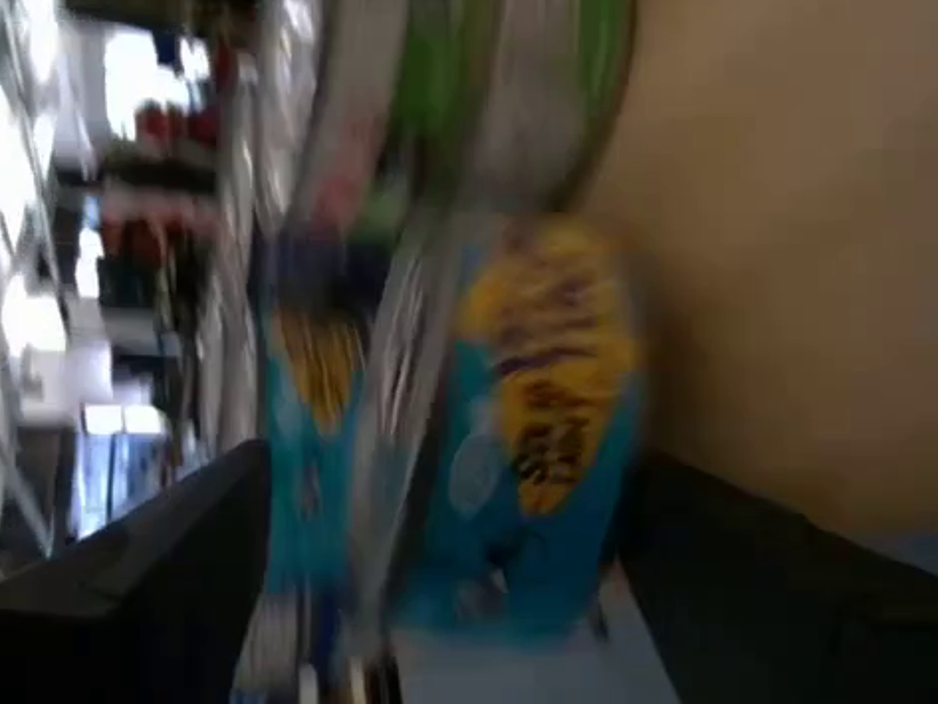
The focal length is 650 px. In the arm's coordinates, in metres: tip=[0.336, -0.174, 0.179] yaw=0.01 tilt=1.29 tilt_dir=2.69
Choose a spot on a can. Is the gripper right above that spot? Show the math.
Can: at (536, 447)
Spot straight below the gripper: (442, 460)
Gap right in the image ≈ 0.019 m
Gap up in the image ≈ 0.004 m
Image right, in the arm's axes = (cos(yaw), sin(yaw)) = (cos(0.01), sin(0.01)) = (1.000, 0.010)
Image up, in the arm's axes = (-sin(yaw), cos(yaw)) = (-0.010, 1.000)
Move = gap right × image right + gap up × image up = 0.019 × (1.000, 0.010) + 0.004 × (-0.010, 1.000) = (0.019, 0.004) m
Goal = tip + move = (0.336, -0.174) + (0.019, 0.004) = (0.355, -0.170) m
Length of the move = √(0.019² + 0.004²) = 0.019 m
Lined up (within 0.02 m)? 0.019 < 0.02, so yes
